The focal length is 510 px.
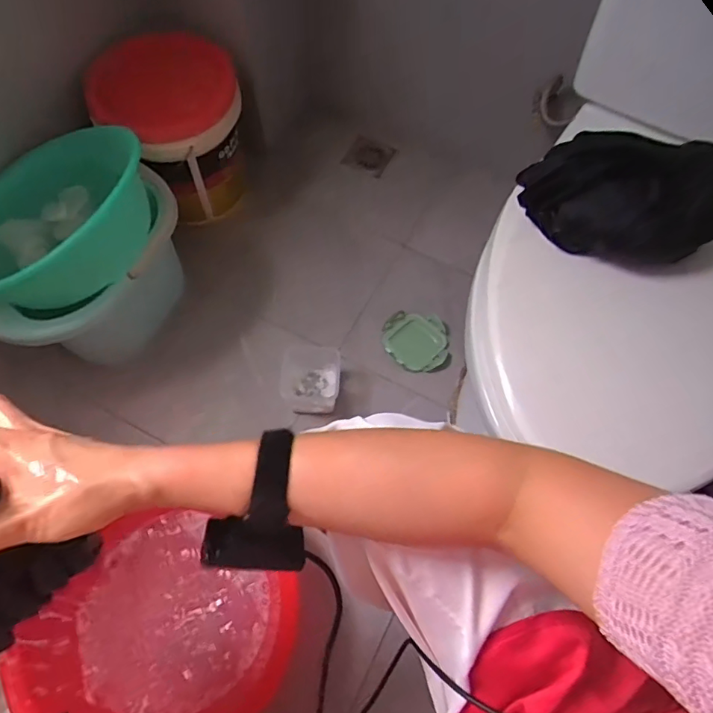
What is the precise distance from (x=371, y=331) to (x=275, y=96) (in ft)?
2.296

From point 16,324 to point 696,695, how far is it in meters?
0.905

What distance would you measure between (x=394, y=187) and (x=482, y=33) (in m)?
0.334

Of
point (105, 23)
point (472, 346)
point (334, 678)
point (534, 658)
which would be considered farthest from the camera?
point (105, 23)

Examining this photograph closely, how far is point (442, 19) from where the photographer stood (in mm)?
1052

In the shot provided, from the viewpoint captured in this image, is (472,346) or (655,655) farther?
(472,346)

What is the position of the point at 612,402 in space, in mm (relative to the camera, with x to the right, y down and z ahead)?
(456, 82, 898)

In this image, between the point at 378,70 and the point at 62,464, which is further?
the point at 378,70

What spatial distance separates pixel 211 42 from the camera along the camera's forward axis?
0.991m

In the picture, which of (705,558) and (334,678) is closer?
(705,558)

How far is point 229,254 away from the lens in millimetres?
1030

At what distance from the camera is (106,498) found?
306 mm

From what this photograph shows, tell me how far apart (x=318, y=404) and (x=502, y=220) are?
464 millimetres

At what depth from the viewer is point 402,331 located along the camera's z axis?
1.042 m

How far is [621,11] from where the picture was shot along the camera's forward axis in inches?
28.79

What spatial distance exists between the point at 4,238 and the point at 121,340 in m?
0.240

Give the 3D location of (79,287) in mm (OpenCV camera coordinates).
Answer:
(-426, -105, 791)

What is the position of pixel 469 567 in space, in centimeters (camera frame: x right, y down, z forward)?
(8.2, 15.3, 36.0)

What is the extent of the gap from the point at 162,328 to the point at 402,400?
487 millimetres

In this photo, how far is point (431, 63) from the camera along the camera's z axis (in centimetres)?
109.4

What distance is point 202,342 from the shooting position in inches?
40.47

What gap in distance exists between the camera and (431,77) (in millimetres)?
1105

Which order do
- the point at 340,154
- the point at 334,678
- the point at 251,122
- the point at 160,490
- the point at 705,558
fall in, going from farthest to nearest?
the point at 340,154 > the point at 251,122 > the point at 334,678 > the point at 160,490 > the point at 705,558
